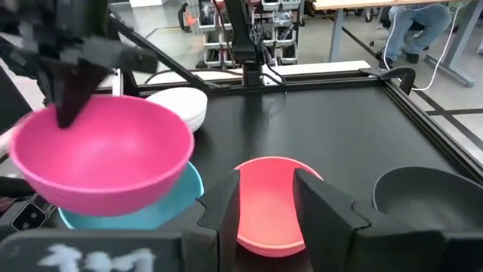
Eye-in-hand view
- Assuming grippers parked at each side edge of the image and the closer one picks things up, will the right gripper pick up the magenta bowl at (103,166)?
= no
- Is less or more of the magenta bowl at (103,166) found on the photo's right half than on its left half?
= less
